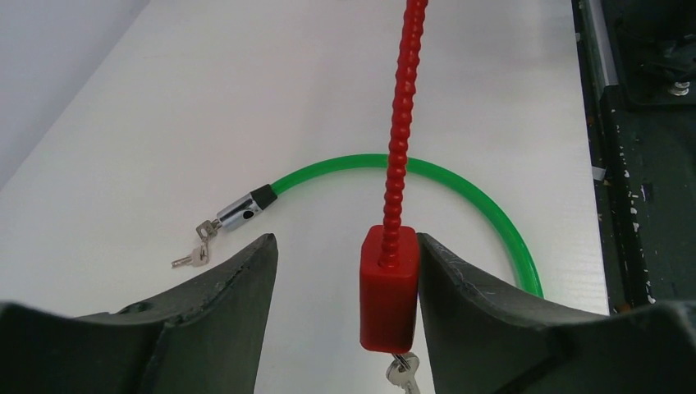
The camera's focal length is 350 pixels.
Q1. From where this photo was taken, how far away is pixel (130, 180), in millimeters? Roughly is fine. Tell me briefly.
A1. Looks like 423 millimetres.

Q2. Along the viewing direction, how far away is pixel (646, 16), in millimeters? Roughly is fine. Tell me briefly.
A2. 312 millimetres.

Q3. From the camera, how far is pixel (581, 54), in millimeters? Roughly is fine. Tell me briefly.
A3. About 364 millimetres from the camera.

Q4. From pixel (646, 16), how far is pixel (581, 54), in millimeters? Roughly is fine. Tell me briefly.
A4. ~58 millimetres

